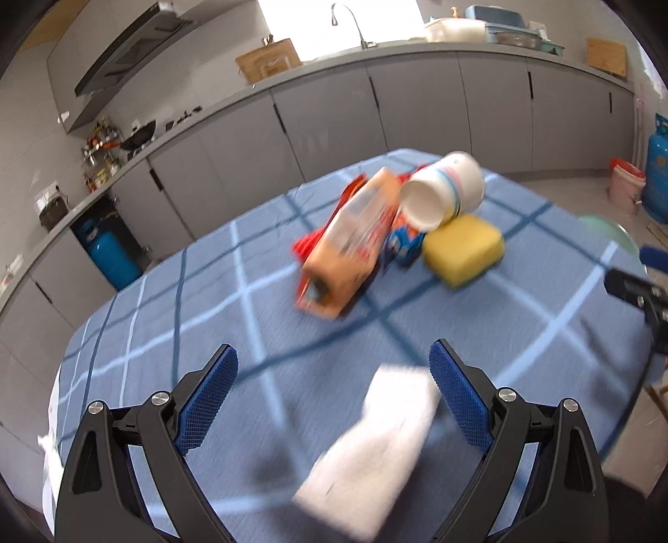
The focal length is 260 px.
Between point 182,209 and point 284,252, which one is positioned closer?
point 284,252

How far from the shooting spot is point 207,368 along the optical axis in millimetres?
86

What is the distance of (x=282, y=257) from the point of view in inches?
11.86

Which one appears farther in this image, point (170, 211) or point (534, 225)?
point (170, 211)

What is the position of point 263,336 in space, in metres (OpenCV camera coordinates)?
(-0.061, 0.056, 0.223)

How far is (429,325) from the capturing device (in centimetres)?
18.6

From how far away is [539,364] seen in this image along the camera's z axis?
0.417ft

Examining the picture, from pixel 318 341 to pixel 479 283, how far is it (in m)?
0.147

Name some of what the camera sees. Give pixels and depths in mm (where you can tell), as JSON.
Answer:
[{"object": "tipped white cup", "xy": [442, 188], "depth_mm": 201}, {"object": "blue gas cylinder", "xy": [657, 176]}, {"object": "orange wrapper", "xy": [350, 242], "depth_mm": 228}, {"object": "yellow sponge", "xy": [464, 247], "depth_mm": 195}, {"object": "blue checked tablecloth", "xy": [208, 301], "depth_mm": 288}, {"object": "white crumpled tissue", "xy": [375, 442], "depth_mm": 110}]

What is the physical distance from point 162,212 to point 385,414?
65.61 inches

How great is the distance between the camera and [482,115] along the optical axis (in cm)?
88.6

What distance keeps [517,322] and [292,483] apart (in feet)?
0.640

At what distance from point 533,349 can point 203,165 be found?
143.1 centimetres

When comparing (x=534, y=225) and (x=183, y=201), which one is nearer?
(x=534, y=225)

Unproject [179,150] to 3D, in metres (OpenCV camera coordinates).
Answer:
(-0.795, -0.649, 1.069)

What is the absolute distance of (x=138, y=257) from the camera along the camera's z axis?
4.958 feet

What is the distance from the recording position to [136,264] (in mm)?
1497

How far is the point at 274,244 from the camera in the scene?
1.072 ft
